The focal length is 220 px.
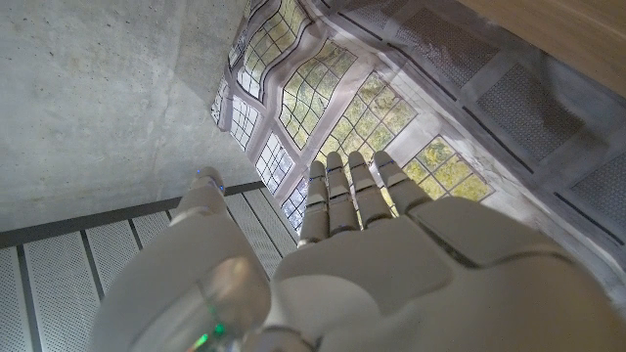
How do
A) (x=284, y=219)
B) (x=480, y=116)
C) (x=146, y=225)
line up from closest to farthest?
(x=480, y=116) < (x=146, y=225) < (x=284, y=219)

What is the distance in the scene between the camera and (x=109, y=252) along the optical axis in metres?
1.121

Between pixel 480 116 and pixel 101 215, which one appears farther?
pixel 101 215

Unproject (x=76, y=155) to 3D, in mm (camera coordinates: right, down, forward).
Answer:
(-985, -100, 928)

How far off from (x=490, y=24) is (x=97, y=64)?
117.6 cm

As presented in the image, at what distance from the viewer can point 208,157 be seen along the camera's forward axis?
4.751 feet

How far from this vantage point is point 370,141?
0.610m

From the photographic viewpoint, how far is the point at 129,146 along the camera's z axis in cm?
104.6

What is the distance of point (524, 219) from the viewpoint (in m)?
0.471

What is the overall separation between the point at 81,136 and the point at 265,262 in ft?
3.822

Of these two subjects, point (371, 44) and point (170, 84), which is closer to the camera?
point (371, 44)

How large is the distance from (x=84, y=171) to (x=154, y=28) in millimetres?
686

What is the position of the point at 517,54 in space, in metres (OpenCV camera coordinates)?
(0.431, -0.240, 0.447)

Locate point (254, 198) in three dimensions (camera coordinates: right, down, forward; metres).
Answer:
(-0.462, 0.140, 1.891)

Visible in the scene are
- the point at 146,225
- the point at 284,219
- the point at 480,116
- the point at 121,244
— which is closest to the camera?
the point at 480,116

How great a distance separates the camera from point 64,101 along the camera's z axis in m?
0.776

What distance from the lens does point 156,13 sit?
77.0cm

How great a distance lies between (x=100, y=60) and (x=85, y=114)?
0.729ft

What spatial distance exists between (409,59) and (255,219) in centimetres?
150.9

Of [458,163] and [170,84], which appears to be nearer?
[458,163]

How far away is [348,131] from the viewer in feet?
2.136

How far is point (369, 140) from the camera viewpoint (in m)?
0.612

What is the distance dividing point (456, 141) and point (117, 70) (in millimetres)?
1137
